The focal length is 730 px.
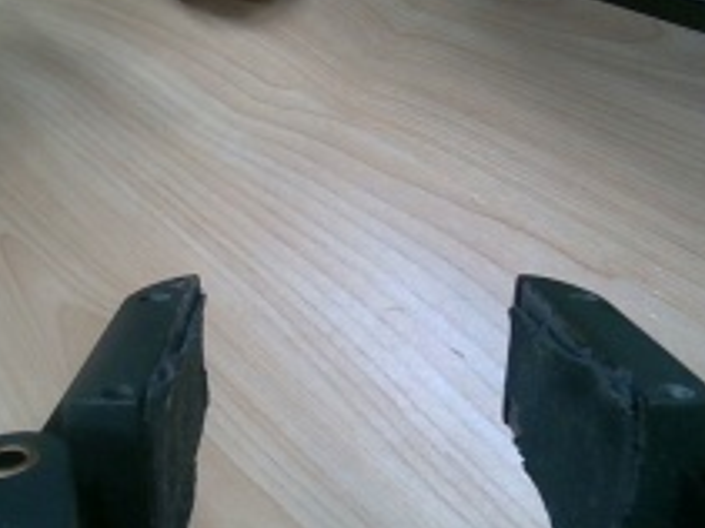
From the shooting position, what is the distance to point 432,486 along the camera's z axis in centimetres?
19.9

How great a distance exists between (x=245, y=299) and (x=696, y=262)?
0.463 ft

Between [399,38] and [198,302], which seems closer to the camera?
[198,302]

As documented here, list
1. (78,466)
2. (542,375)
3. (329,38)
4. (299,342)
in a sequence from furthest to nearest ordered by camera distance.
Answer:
(329,38), (299,342), (542,375), (78,466)

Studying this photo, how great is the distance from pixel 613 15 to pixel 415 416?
17.4 cm

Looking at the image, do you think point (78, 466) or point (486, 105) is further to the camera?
point (486, 105)

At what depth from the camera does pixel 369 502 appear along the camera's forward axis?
200 mm

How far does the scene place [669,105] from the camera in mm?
252

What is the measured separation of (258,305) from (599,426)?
0.180m

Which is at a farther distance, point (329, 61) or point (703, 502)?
point (329, 61)

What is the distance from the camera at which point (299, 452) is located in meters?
0.214

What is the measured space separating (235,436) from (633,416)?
0.548ft

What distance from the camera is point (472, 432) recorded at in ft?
0.671

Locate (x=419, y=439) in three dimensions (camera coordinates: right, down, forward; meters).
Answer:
(0.019, 0.050, 0.207)

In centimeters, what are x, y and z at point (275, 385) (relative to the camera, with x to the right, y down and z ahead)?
(-2.5, 3.9, 22.9)

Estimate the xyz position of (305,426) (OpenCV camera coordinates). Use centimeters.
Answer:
(-1.4, 4.9, 21.8)

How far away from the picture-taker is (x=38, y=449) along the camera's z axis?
2.63 inches

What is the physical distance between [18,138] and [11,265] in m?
0.080

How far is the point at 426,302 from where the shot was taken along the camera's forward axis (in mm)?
233

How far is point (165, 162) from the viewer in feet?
0.996

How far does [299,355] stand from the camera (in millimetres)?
233

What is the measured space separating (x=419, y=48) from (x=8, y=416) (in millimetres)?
213

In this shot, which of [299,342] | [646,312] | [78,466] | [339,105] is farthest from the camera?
[339,105]
